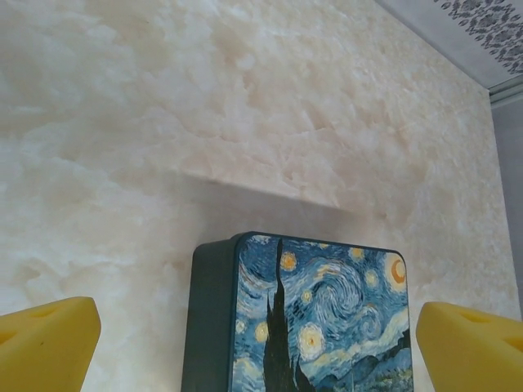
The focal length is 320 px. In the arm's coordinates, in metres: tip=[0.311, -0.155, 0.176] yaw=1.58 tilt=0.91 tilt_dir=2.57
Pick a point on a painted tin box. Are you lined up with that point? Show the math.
Painted tin box: pixel (291, 314)
Where the gripper would land if lowered straight down: (123, 297)
Error right in the picture ≈ 0.087 m
Error up in the picture ≈ -0.010 m
Picture right, in the arm's axes = (cos(yaw), sin(yaw)) = (cos(1.58), sin(1.58)) = (-0.009, 1.000)
Picture up, in the arm's axes = (-sin(yaw), cos(yaw)) = (-1.000, -0.009)
Move = error right · picture right + error up · picture up = 0.087 · (-0.009, 1.000) + (-0.010) · (-1.000, -0.009) = (0.009, 0.087) m
New position = tip + move = (0.311, -0.155) + (0.009, 0.087) = (0.320, -0.068) m
Distance to move = √(0.009² + 0.087²) = 0.087 m
Lined up (within 0.02 m)? 0.087 ≥ 0.02, so no
